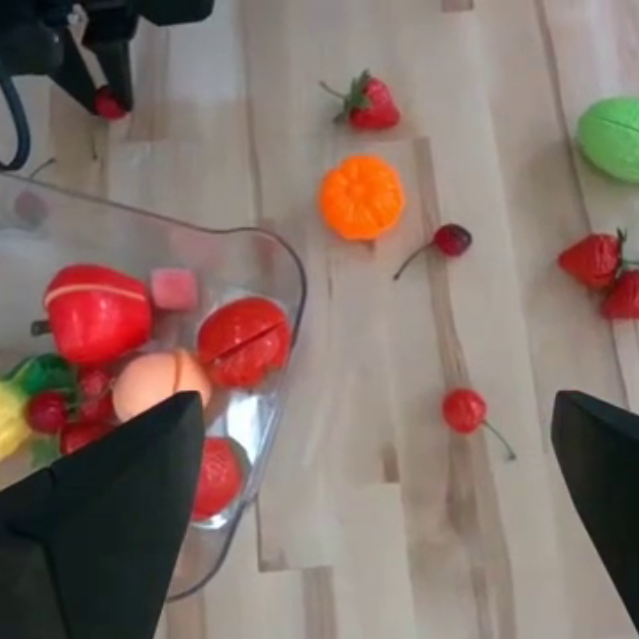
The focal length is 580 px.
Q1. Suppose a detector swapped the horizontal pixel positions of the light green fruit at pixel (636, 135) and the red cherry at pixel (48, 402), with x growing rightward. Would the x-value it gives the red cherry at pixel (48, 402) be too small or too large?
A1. Too large.

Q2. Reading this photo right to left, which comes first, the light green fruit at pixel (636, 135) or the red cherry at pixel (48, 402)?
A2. The light green fruit.

